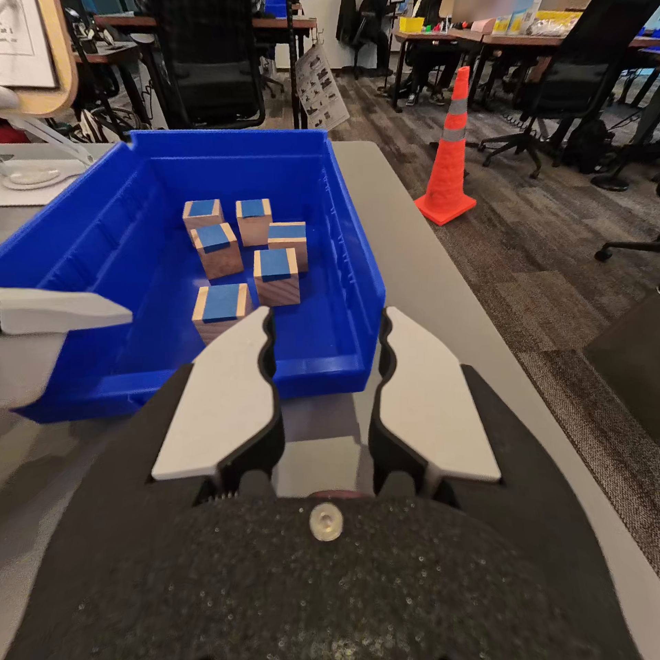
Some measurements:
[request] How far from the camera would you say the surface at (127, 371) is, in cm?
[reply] 21.9cm.
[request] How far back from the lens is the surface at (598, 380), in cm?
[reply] 105.2cm.
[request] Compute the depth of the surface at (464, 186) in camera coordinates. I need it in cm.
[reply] 212.1cm.
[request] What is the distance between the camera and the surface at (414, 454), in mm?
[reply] 65mm.
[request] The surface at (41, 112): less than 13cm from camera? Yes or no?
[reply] No.
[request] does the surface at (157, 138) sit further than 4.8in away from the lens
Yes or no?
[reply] Yes.
